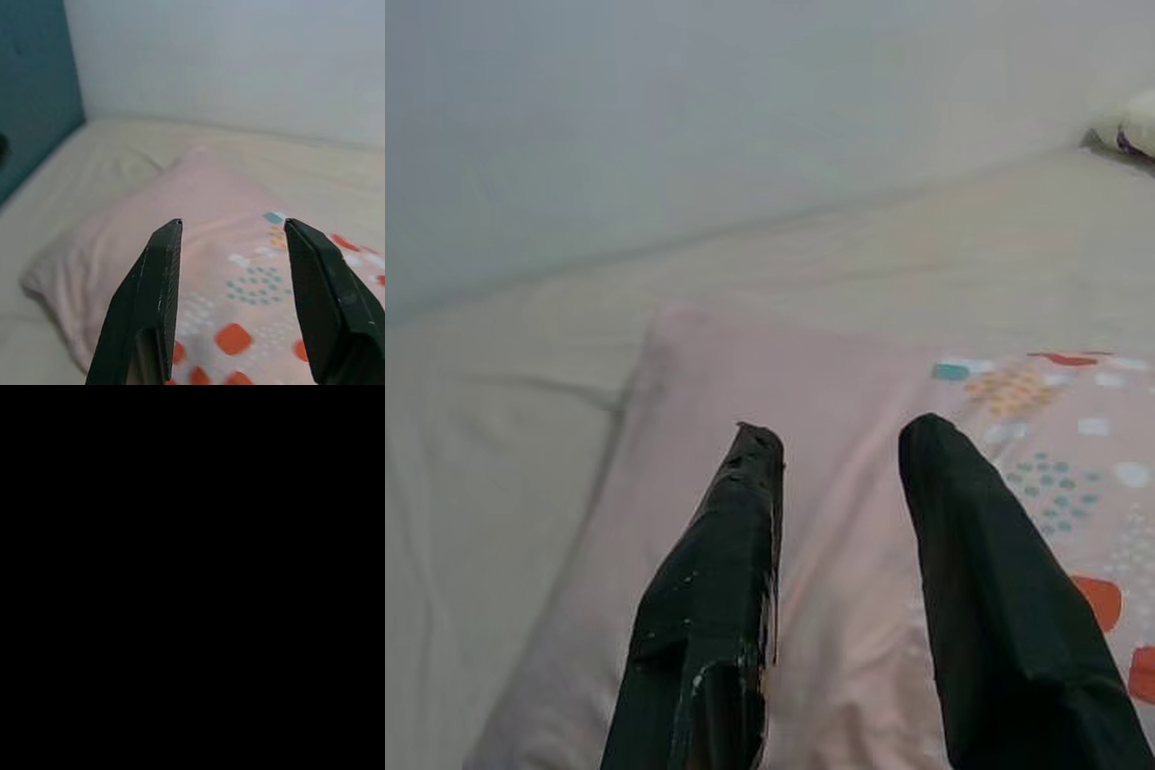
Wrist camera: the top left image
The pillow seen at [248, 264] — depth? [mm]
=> 354 millimeters.
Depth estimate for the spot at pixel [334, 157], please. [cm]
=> 86.2 centimeters.
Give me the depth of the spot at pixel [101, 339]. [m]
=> 0.068 meters.
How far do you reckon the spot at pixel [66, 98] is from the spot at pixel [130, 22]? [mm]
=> 266 millimeters.
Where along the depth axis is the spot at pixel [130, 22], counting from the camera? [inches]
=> 33.3 inches.
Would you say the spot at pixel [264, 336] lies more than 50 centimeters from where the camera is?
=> No.
